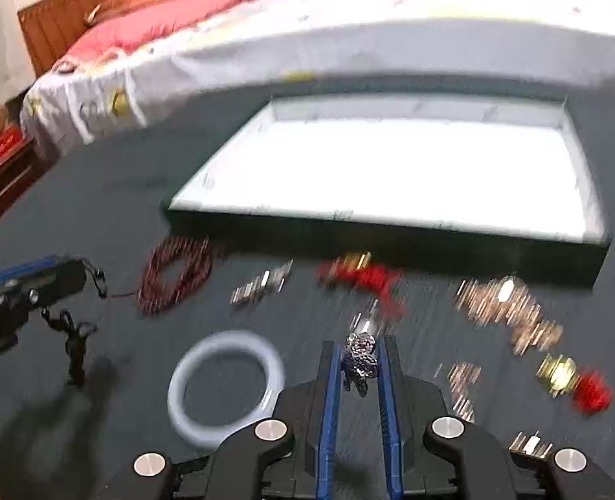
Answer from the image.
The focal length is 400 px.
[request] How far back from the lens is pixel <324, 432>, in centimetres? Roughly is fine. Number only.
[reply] 8
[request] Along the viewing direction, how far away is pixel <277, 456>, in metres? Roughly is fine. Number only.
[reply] 0.07
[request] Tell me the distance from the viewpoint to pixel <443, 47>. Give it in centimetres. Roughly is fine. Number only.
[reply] 54
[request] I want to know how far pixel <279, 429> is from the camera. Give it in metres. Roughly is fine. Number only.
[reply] 0.08
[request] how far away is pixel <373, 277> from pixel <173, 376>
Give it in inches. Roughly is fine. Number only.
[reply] 5
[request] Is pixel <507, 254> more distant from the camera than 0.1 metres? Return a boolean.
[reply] True
